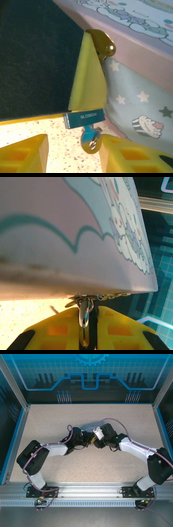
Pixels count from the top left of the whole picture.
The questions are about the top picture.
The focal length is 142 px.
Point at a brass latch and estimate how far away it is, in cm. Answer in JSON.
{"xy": [104, 45], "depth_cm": 7.3}
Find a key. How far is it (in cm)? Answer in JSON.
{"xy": [91, 139], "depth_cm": 8.5}
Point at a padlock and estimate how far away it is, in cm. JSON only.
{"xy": [84, 119], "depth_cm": 7.7}
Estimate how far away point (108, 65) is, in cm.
8.3
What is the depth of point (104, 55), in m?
0.076
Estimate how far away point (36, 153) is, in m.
0.067
